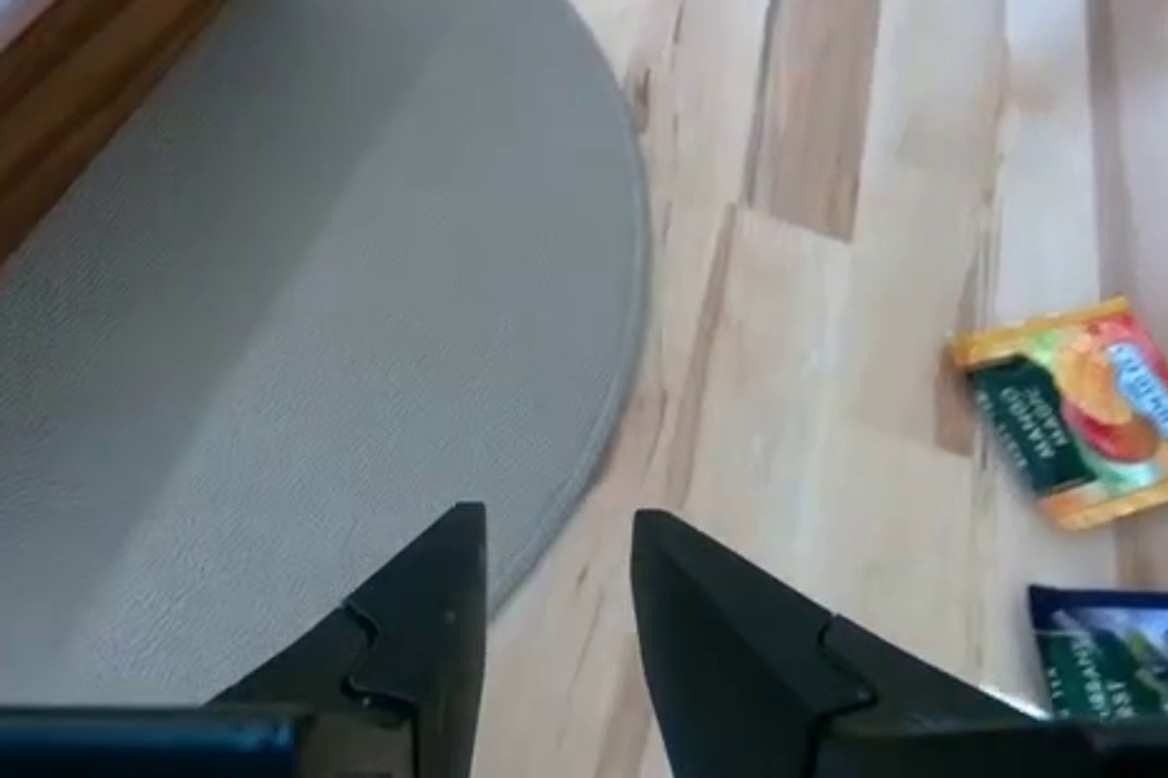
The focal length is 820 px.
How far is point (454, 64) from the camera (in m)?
0.274
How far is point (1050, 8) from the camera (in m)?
0.338
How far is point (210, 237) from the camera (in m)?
0.232
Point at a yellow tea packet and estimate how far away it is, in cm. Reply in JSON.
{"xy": [1091, 411], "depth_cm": 24.7}
